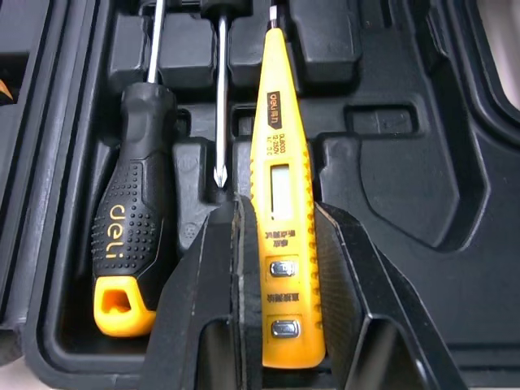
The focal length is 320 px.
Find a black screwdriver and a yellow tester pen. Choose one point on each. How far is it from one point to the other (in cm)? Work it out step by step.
Black screwdriver: pixel (129, 236), depth ≈ 9.2 cm
Yellow tester pen: pixel (280, 187), depth ≈ 9.6 cm
Offset in the image plane ≈ 4.6 cm
Depth offset = 9.6 − 9.2 = 0.4 cm
Distance = √(offset in the image plane² + depth offset²) = √(4.6² + 0.4²) = 4.6 cm
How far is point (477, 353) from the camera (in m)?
0.08
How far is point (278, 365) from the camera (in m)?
0.08
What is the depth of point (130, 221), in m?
0.09
